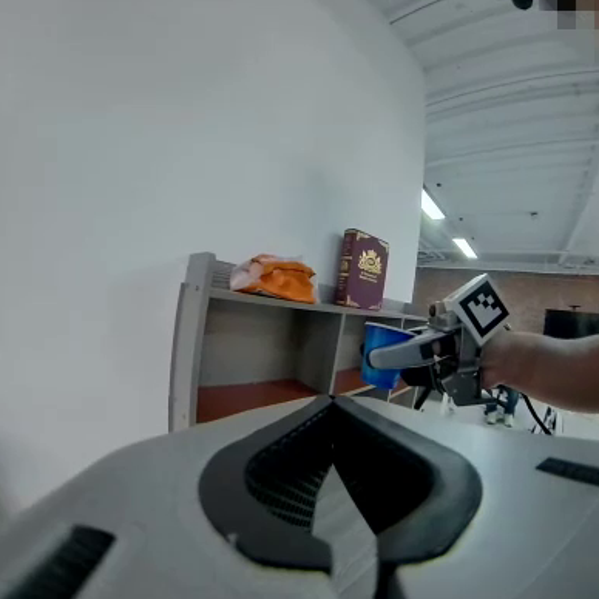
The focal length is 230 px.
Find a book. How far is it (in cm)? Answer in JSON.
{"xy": [365, 253], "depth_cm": 67.9}
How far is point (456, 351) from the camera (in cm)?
25.2
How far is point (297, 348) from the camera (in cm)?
60.8
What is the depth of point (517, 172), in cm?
196.5
